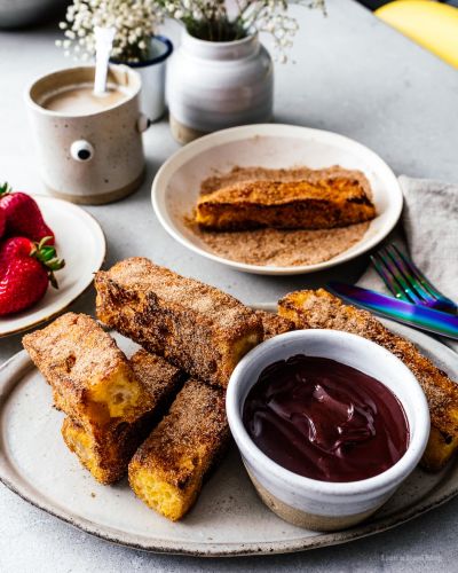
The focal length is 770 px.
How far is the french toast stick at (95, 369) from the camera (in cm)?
37.3
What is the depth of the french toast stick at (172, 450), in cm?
37.0
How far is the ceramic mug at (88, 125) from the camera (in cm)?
57.3
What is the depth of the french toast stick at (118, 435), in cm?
38.4
